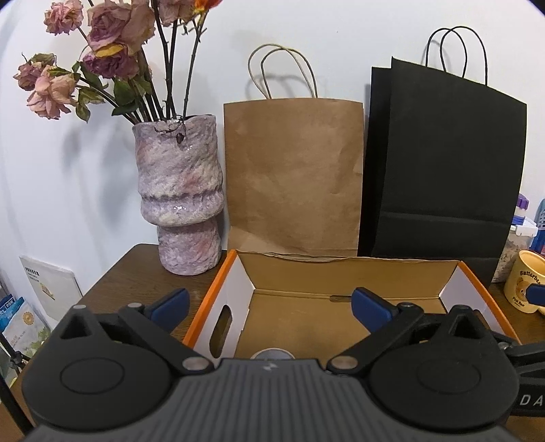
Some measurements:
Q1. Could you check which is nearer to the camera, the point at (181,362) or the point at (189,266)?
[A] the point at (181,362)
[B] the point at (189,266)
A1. [A]

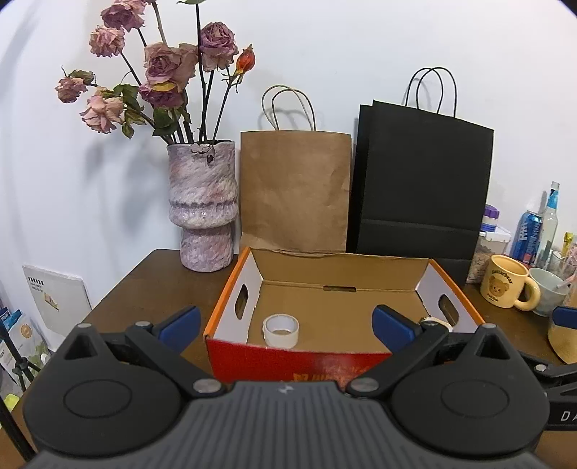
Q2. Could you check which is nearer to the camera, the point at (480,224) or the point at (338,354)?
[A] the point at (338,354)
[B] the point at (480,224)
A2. [A]

